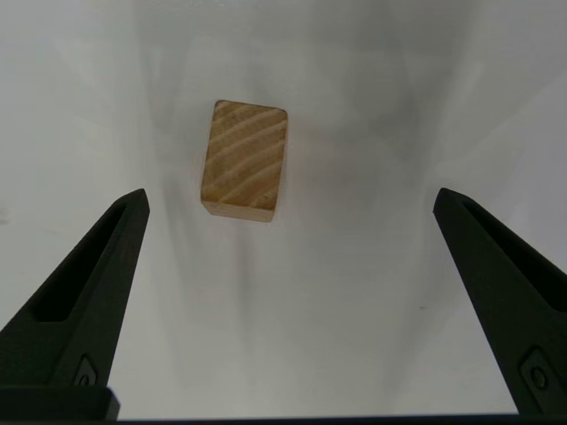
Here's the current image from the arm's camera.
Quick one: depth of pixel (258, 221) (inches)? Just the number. 6.1
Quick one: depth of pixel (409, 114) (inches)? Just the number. 5.0
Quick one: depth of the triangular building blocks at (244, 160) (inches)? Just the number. 4.9
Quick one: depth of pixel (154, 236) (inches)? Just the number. 6.5
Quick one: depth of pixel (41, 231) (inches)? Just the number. 6.6
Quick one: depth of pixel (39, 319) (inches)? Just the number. 2.9
